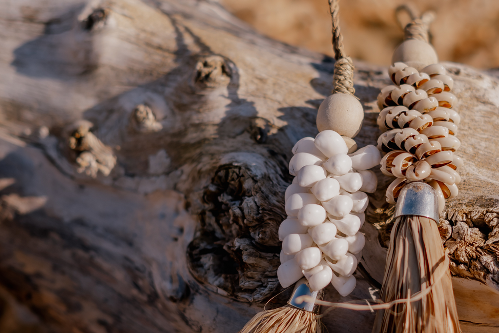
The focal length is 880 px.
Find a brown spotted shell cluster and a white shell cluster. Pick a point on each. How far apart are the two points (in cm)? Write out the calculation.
Brown spotted shell cluster: pixel (418, 129), depth: about 32.7 cm
White shell cluster: pixel (327, 213), depth: about 31.8 cm
Difference in the image plane: about 4.6 cm
Depth difference = 32.7 - 31.8 = 0.9 cm
Total distance = sqrt(difference in the image plane^2 + depth difference^2) = sqrt(4.6^2 + 0.9^2) = 4.7 cm
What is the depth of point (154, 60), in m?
0.394
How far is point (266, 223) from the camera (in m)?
0.339
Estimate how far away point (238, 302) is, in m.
0.343
